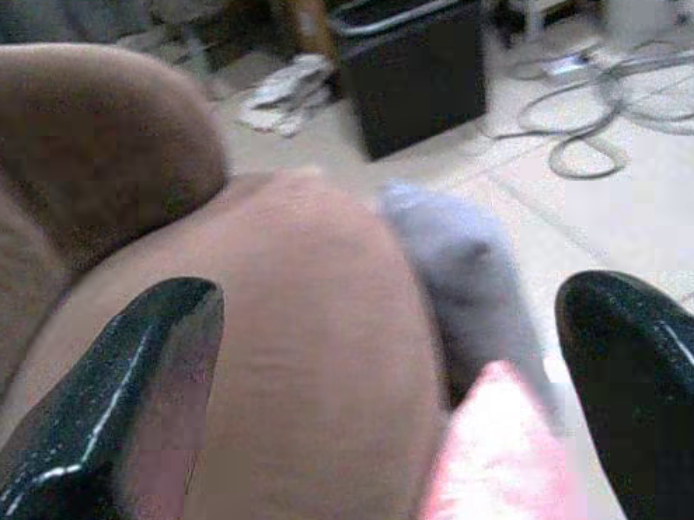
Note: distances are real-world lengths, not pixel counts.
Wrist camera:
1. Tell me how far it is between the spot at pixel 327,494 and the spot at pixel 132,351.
approx. 480 millimetres
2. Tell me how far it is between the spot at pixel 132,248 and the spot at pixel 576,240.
approx. 851 millimetres
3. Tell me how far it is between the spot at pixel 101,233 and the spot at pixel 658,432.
approx. 882 millimetres
